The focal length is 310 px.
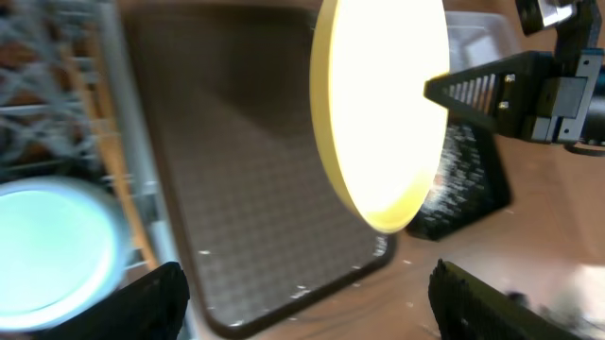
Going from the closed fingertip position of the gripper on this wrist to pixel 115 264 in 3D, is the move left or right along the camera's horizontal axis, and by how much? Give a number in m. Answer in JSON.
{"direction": "left", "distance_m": 0.143}

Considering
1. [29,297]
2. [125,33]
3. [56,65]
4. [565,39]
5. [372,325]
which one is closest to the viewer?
[29,297]

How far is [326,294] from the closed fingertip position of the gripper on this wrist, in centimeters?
33.3

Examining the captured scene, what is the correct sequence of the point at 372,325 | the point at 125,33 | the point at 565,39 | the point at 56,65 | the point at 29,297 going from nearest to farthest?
the point at 29,297
the point at 565,39
the point at 56,65
the point at 125,33
the point at 372,325

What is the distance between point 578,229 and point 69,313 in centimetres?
101.9

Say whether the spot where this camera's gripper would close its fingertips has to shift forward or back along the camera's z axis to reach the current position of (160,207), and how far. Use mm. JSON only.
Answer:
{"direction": "forward", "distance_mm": 148}

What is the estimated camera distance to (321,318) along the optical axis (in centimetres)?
39.3

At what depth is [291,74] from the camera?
1.456ft

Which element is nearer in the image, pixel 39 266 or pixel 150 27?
pixel 39 266

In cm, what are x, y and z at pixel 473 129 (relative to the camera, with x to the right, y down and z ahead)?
(34.5, -8.3, 62.7)

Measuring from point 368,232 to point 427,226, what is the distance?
4.92 inches

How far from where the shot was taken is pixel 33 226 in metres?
0.206

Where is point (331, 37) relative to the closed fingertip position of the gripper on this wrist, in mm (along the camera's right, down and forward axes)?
(15, -103, 65)

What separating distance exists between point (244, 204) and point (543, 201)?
0.717 meters

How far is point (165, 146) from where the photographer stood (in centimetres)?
34.2

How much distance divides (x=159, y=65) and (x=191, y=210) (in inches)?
6.82

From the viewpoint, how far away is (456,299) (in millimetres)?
73

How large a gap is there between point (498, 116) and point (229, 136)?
11.19 inches

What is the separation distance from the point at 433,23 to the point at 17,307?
14.50 inches

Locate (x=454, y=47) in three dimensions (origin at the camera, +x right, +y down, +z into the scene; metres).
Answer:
(0.308, -0.254, 0.629)

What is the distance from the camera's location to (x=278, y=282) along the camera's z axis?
374mm

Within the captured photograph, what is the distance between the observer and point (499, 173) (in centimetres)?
61.9

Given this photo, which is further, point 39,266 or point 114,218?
point 114,218

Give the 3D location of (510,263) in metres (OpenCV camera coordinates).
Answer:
(0.409, 0.186, 0.603)

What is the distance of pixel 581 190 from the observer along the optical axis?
32.17 inches

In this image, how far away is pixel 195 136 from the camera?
361 millimetres

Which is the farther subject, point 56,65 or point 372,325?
point 372,325
